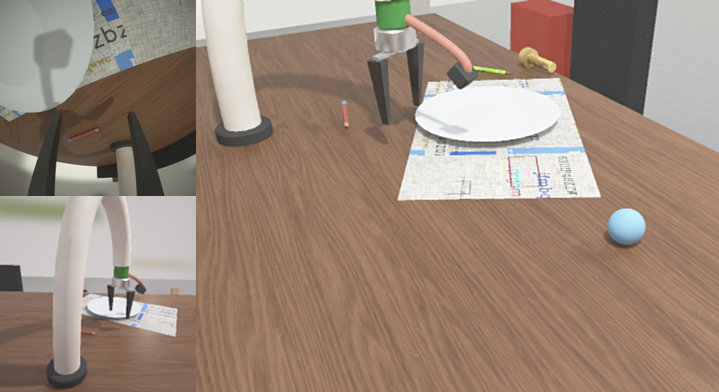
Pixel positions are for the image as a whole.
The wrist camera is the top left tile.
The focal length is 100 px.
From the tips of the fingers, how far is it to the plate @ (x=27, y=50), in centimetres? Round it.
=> ~11 centimetres.
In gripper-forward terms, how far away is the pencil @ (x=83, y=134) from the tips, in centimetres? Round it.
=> ~3 centimetres.
